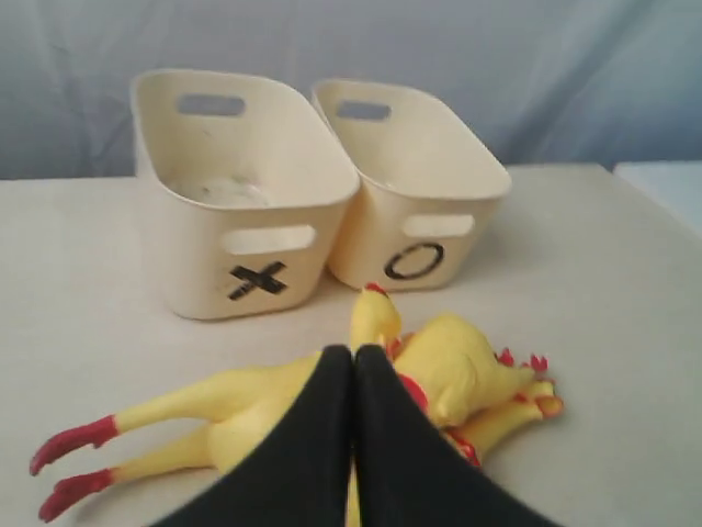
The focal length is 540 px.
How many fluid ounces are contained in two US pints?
Two US pints contain 32 US fluid ounces.

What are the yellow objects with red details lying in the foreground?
They are toy chickens of the rubber-chicken type.

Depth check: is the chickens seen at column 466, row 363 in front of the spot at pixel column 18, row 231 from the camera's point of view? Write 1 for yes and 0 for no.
1

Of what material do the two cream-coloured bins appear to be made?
The two cream-coloured bins appear to be made of plastic.

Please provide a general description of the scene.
Two cream-coloured bins, one marked with a black cross and the other with a black circle, stand on a pale surface in front of a light curtain-like backdrop. A pile of yellow toy chickens lies before them, and dark gripper fingers extend into view from the bottom of the image.

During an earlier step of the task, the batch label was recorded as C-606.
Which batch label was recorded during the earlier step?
The recorded batch label was C-606.

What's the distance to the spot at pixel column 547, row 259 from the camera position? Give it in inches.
28.8 inches

